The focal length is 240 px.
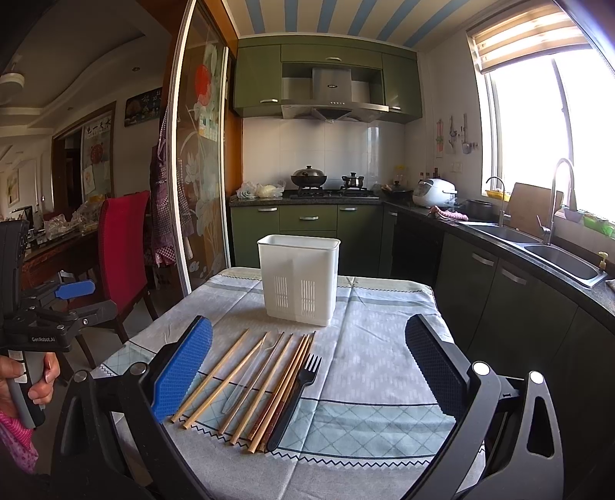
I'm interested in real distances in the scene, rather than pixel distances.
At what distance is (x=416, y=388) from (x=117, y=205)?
3.910 feet

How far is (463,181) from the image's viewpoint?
4.824ft

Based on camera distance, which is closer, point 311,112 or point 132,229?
point 132,229

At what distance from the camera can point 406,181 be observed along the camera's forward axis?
216.1 cm

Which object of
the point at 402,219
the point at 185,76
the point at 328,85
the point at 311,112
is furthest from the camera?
the point at 311,112

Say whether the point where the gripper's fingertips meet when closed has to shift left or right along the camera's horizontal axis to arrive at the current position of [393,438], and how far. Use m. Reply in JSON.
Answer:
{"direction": "right", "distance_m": 0.103}

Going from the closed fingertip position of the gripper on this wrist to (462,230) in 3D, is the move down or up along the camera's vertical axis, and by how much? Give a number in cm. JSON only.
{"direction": "up", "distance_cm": 14.1}

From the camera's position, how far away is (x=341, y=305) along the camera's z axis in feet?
1.66

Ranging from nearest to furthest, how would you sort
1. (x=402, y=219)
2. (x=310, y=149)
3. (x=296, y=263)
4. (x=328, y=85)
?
(x=296, y=263), (x=402, y=219), (x=328, y=85), (x=310, y=149)

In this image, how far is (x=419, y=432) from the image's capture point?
202mm

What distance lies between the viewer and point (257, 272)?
0.69 m

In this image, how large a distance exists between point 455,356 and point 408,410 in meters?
0.25

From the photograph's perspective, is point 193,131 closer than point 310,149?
Yes

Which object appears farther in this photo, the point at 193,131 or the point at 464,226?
the point at 193,131

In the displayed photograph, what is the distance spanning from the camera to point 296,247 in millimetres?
395

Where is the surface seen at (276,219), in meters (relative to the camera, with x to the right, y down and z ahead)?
(-0.236, -0.278, 1.884)

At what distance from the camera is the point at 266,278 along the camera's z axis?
0.44 m

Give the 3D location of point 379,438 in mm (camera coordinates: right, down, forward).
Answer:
(87, 217, 207)

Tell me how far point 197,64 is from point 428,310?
1.58m

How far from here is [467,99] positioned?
3.934 feet

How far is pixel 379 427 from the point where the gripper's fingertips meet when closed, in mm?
217

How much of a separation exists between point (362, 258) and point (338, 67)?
1805mm

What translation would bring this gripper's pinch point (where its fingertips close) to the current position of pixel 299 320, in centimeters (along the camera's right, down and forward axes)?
(-1.3, 9.4, 32.0)

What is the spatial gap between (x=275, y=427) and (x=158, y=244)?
1.38 meters

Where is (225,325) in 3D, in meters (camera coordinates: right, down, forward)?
(-0.159, 0.141, 0.438)

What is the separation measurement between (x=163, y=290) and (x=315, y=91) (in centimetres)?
233.3

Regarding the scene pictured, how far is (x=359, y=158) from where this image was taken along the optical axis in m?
2.26
